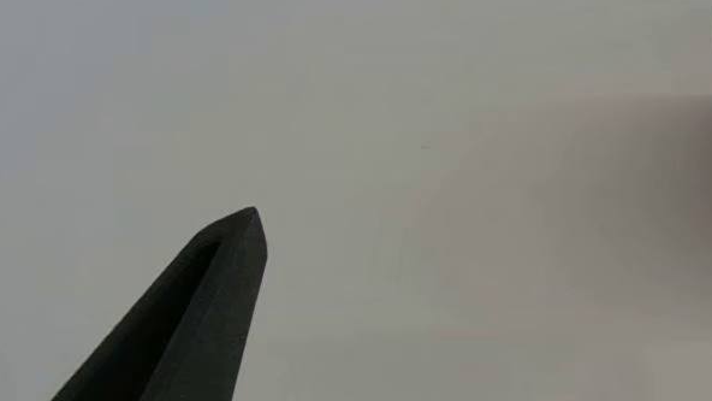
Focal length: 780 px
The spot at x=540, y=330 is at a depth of 0.24 m.
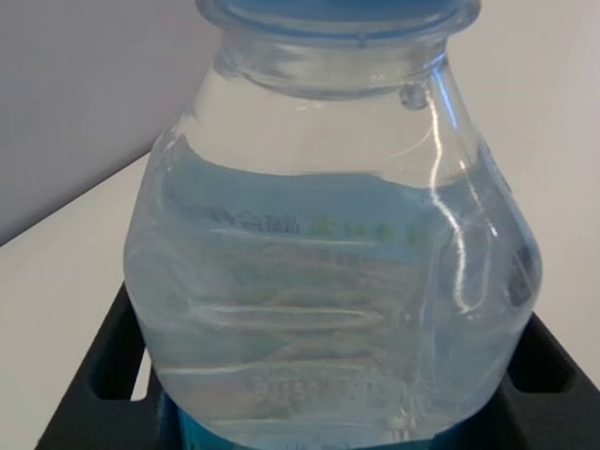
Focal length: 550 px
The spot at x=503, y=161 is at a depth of 0.31 m.
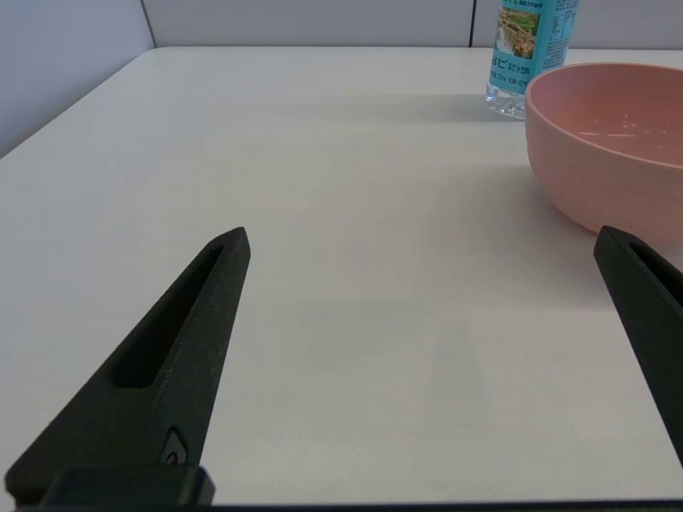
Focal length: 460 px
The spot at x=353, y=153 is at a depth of 0.37 m.
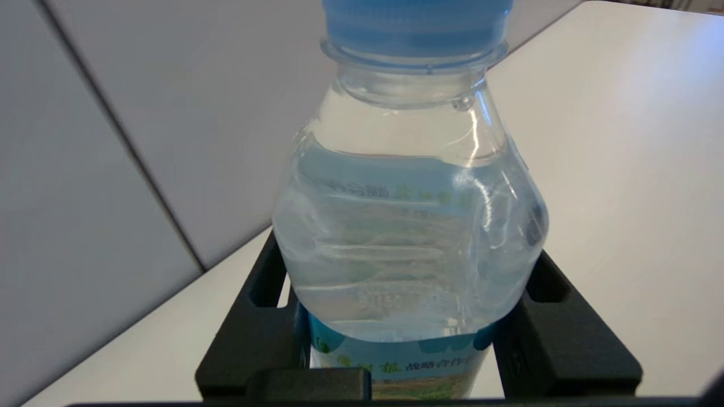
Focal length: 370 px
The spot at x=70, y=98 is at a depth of 0.16 m.
